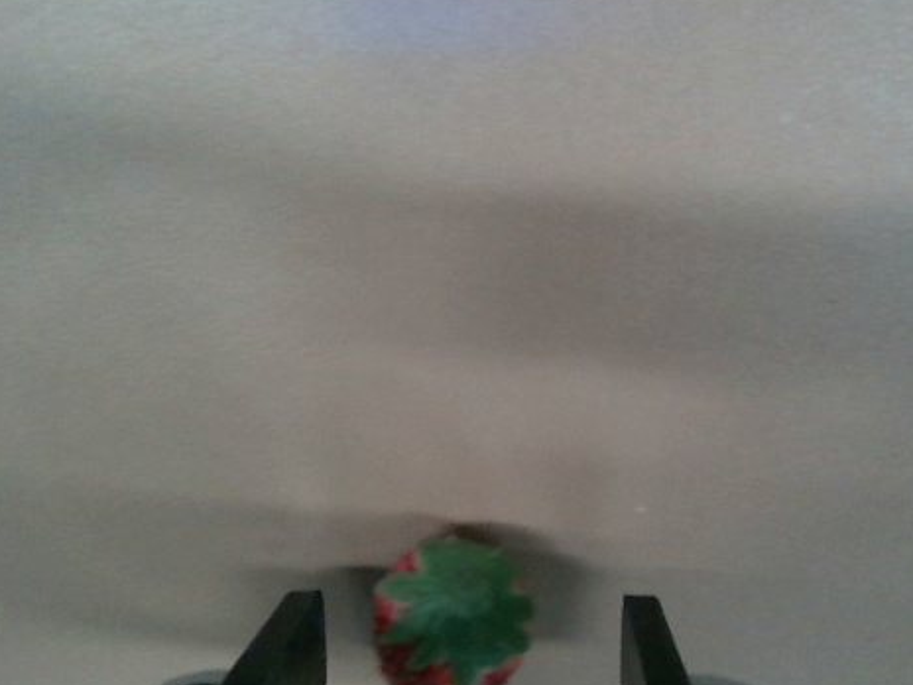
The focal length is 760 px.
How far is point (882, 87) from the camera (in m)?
0.134
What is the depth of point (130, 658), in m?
0.167
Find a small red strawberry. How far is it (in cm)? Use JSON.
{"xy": [451, 607], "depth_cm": 14.5}
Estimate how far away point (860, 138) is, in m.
0.137
